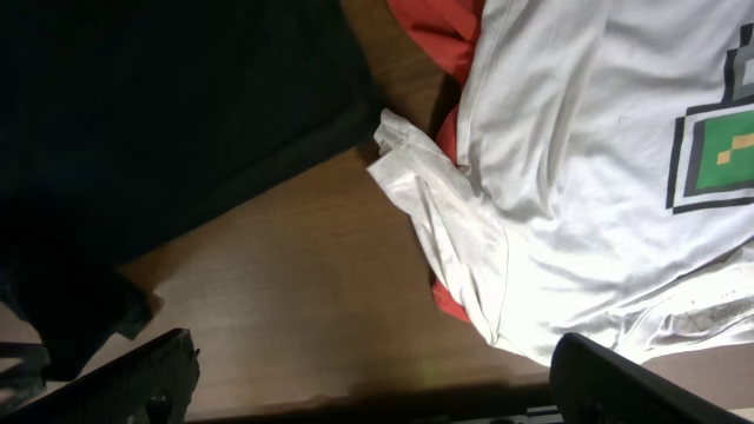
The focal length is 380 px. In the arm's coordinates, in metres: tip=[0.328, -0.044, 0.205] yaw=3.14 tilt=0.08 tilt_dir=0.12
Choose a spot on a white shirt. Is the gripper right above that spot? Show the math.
White shirt: pixel (589, 141)
Going straight down, the gripper lands at: (395, 148)
Gap right in the picture ≈ 0.133 m
Gap up in the picture ≈ 0.003 m
Picture right, in the arm's axes = (cos(yaw), sin(yaw)) = (cos(3.14), sin(3.14)) = (-1.000, 0.002)
Picture up, in the arm's axes = (-sin(yaw), cos(yaw)) = (-0.002, -1.000)
Move = gap right × picture right + gap up × picture up = 0.133 × (-1.000, 0.002) + 0.003 × (-0.002, -1.000) = (-0.133, -0.003) m
New position = tip + move = (0.328, -0.044) + (-0.133, -0.003) = (0.195, -0.047) m
Length of the move = √((-0.133)² + (-0.003)²) = 0.133 m
Lined up (within 0.02 m)? 0.133 ≥ 0.02, so no
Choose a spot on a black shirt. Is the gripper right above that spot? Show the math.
Black shirt: pixel (177, 106)
Going straight down, the gripper lands at: (395, 148)
Gap right in the picture ≈ -0.169 m
Gap up in the picture ≈ 0.020 m
Picture right, in the arm's axes = (cos(yaw), sin(yaw)) = (cos(3.14), sin(3.14)) = (-1.000, 0.002)
Picture up, in the arm's axes = (-sin(yaw), cos(yaw)) = (-0.002, -1.000)
Move = gap right × picture right + gap up × picture up = -0.169 × (-1.000, 0.002) + 0.020 × (-0.002, -1.000) = (0.169, -0.020) m
New position = tip + move = (0.328, -0.044) + (0.169, -0.020) = (0.497, -0.064) m
Length of the move = √(0.169² + (-0.020)²) = 0.170 m
Lined up (within 0.02 m)? 0.170 ≥ 0.02, so no
